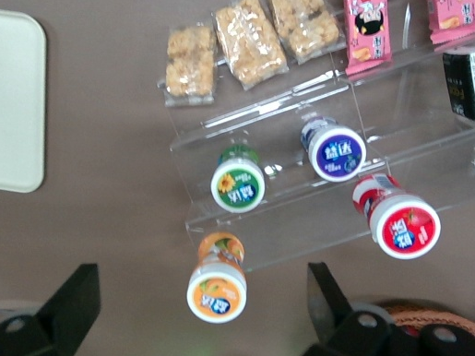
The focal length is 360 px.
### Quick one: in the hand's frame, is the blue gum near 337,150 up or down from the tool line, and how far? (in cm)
up by 2.1 cm

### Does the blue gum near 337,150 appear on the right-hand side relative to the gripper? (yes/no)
yes

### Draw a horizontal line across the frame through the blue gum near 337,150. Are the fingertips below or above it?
below

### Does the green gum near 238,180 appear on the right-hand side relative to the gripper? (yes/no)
yes

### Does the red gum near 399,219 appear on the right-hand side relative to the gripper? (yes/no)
yes

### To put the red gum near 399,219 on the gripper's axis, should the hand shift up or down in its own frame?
down

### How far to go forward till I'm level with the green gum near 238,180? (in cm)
20.9 cm

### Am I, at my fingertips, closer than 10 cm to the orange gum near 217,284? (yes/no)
no

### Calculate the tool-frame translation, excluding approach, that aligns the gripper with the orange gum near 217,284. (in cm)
left by 0.2 cm / down by 9.4 cm

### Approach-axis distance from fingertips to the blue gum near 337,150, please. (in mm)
203 mm

